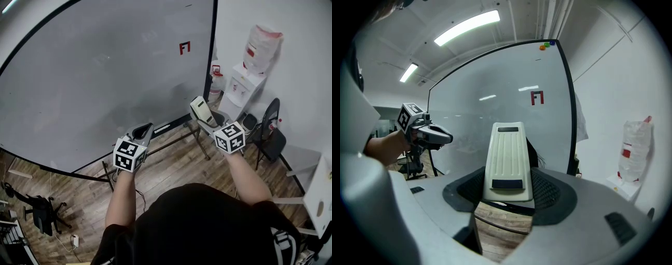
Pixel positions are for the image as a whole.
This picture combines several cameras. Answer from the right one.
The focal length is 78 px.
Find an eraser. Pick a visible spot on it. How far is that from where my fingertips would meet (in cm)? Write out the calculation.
Where the fingertips would meet: at (502, 167), depth ~ 10.7 cm
Eraser: at (507, 160), depth ~ 9.1 cm
Ahead = object depth - fingertip depth = 9.1 - 10.7 = -1.6 cm
Right of the fingertips ~ 0.7 cm
Down from the fingertips ~ -1.7 cm
Total distance = sqrt(ahead**2 + right**2 + down**2) = sqrt((-1.6)**2 + 0.7**2 + (-1.7)**2) = 2.4 cm
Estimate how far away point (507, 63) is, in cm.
31.3
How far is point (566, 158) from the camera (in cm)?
25.9
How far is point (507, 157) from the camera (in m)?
0.094
